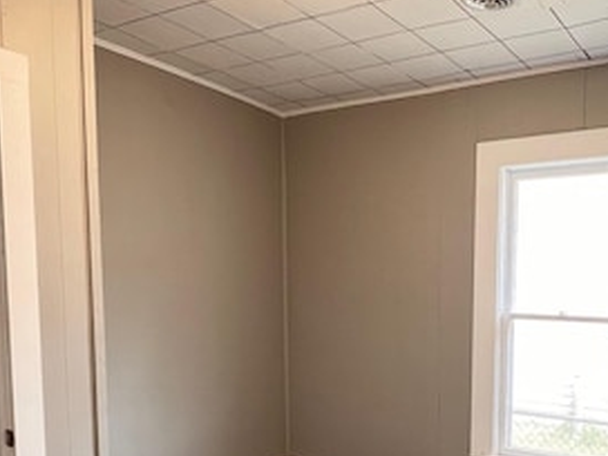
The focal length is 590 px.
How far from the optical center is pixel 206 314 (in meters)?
3.54

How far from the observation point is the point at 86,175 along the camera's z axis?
2.27 meters

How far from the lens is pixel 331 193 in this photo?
12.7 ft

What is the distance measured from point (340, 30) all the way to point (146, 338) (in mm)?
1808

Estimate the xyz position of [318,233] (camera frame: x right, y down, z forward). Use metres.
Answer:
(0.12, 0.06, 3.93)

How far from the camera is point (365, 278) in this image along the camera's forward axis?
144 inches

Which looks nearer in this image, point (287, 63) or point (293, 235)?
point (287, 63)

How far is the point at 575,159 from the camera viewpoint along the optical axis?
2.91 meters

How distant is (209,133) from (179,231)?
607mm

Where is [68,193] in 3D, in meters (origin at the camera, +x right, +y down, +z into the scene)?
(-0.77, -0.09, 2.21)

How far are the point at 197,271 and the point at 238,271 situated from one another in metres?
0.31

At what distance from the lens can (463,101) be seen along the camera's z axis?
3.36 meters

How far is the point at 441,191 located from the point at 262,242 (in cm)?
122

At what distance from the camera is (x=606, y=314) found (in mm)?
2776

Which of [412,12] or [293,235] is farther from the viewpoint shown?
[293,235]

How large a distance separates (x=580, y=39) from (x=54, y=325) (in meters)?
2.46

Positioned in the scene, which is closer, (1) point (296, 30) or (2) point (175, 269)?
(1) point (296, 30)

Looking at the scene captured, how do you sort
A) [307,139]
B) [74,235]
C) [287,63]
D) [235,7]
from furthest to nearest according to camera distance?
[307,139]
[287,63]
[235,7]
[74,235]

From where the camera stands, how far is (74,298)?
2.18m

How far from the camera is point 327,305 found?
3.85 metres

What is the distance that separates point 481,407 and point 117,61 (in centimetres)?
258

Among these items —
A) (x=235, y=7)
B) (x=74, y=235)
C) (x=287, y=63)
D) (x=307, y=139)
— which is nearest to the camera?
(x=74, y=235)

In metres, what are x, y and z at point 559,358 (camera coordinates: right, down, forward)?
(1.39, 0.70, 2.92)
